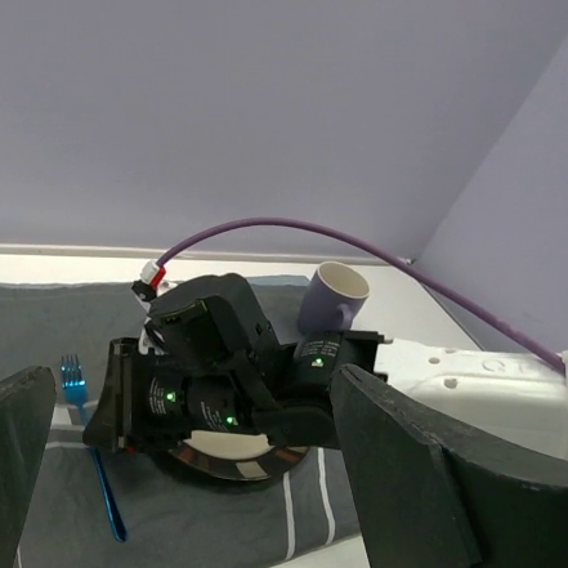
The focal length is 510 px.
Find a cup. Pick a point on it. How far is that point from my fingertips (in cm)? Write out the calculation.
Where the fingertips would meet: pixel (192, 371), depth ≈ 14.9 cm
Cup: pixel (335, 295), depth ≈ 68.1 cm
Forward = object depth − fingertip depth = 68.1 − 14.9 = 53.2 cm
Right of the fingertips ≈ 17.2 cm
Down from the fingertips ≈ -4.5 cm
Total distance = √(forward² + right² + down²) = √(53.2² + 17.2² + (-4.5)²) = 56.1 cm
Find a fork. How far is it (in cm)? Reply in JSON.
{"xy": [75, 392], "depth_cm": 54.3}
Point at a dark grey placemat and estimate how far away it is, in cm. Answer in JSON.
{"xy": [198, 537], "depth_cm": 46.7}
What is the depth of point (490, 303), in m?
0.92
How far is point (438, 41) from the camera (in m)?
0.72
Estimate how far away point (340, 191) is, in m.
0.87
